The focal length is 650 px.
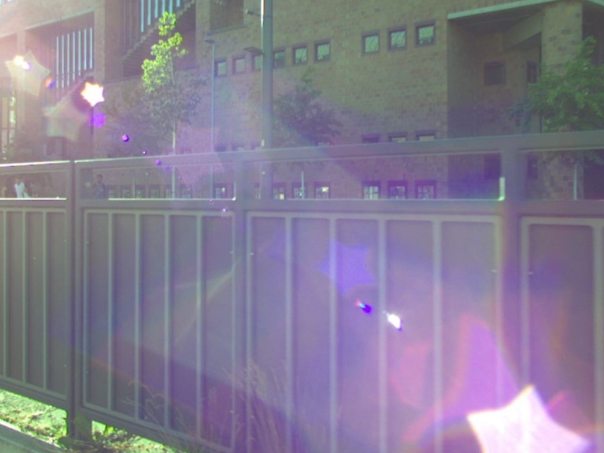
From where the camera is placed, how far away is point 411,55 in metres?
27.9

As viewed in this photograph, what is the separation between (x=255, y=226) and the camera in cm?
1723

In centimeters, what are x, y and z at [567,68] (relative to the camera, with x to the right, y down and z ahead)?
(939, -561, 2523)

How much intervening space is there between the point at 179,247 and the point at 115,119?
19538mm

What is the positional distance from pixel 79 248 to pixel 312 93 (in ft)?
43.1

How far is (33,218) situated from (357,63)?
15.9m

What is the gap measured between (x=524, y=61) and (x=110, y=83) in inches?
883

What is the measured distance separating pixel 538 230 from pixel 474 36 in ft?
60.2

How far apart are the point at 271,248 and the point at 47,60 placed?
35516 mm

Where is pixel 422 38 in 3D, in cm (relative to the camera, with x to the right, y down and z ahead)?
(528, -820, 3003)

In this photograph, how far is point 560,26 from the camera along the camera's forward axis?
25263 mm

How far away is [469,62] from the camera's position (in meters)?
29.4

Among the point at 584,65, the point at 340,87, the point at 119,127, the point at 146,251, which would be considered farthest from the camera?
the point at 119,127

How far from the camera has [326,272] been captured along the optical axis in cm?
1219

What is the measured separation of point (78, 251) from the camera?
1622cm

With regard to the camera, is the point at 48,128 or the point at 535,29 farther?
the point at 48,128

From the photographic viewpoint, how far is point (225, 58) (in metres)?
32.9

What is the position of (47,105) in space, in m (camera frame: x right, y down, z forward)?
(-17.68, -8.13, 42.77)

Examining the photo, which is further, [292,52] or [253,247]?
[292,52]

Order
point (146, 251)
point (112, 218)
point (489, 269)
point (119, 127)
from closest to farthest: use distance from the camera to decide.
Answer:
point (489, 269) < point (146, 251) < point (112, 218) < point (119, 127)

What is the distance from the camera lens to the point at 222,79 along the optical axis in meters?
33.1

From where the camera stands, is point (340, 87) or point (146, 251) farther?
point (340, 87)

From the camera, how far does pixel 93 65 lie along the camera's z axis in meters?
38.4
